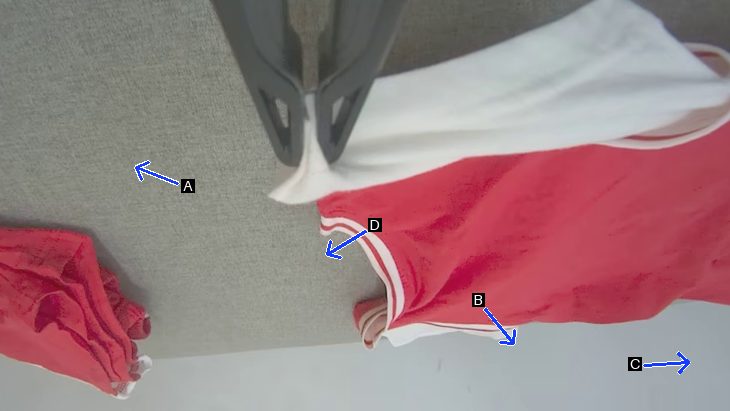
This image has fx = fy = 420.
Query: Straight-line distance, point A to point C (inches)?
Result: 32.3in
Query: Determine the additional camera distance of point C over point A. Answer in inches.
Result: 19.9in
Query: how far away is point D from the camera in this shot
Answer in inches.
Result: 11.5in
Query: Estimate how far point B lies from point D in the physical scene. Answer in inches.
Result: 19.9in
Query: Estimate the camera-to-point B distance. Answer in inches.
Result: 27.5in
